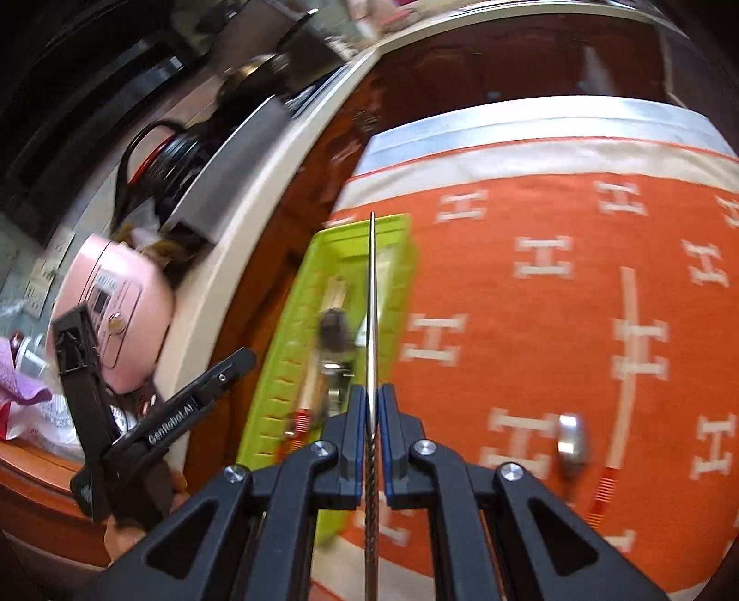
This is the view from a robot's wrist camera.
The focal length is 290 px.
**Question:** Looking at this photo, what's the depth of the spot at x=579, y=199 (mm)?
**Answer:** 194mm

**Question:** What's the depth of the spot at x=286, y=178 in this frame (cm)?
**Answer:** 40.9cm

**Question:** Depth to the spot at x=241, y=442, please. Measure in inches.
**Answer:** 14.4in

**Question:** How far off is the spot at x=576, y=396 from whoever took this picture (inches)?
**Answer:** 5.9in

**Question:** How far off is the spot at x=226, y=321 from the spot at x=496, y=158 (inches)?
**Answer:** 16.0in

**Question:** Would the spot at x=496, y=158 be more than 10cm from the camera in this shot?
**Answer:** yes

